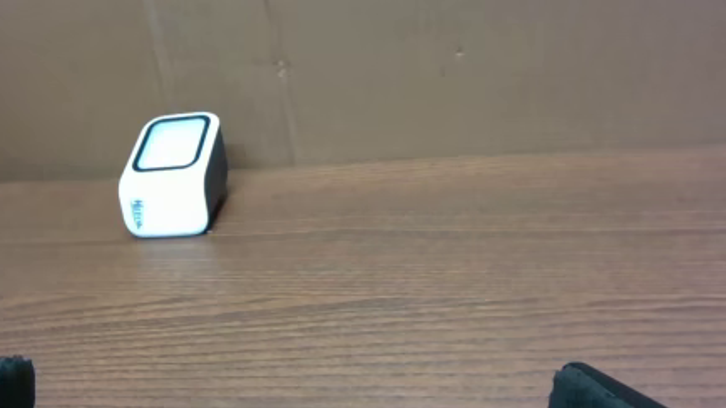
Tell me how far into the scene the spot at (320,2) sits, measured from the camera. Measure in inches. around 22.0 inches
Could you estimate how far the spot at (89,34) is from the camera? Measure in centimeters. around 60.3 centimeters
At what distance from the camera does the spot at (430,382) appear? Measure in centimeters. around 33.6 centimeters
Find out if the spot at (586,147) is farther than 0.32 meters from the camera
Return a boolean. true
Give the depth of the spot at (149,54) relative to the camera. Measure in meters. around 0.605 meters
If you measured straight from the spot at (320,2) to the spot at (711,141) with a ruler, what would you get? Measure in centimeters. around 41.8 centimeters
